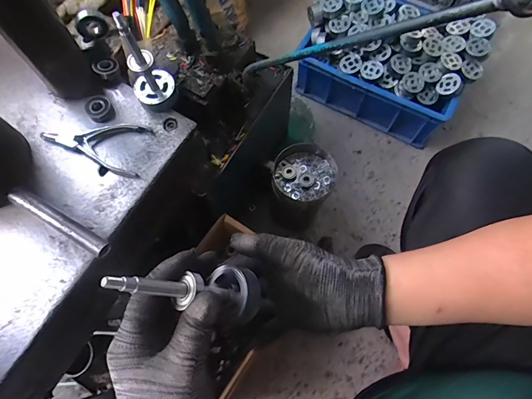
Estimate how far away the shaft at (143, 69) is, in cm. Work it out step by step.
Edge pixels: (112, 17), (178, 98)
Real size across the view ≈ 12.5 cm
Size in pixels = √((178 - 112)² + (98 - 17)²) = 104 px
Focal length ≈ 360 px
Distance = focal length · real size / size in pixels = 360 · 12.5 / 104 = 43.3 cm
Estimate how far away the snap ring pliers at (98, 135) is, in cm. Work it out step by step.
Edge pixels: (40, 136), (155, 134)
Real size across the view ≈ 14.7 cm
Size in pixels = √((155 - 40)² + (136 - 134)²) = 115 px
Distance = focal length · real size / size in pixels = 360 · 14.7 / 115 = 46.0 cm
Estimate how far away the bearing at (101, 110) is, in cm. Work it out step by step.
Edge pixels: (84, 109), (114, 109)
Real size across the view ≈ 4.0 cm
Size in pixels = 114 - 84 = 30 px
Distance = focal length · real size / size in pixels = 360 · 4.0 / 30 = 48.0 cm
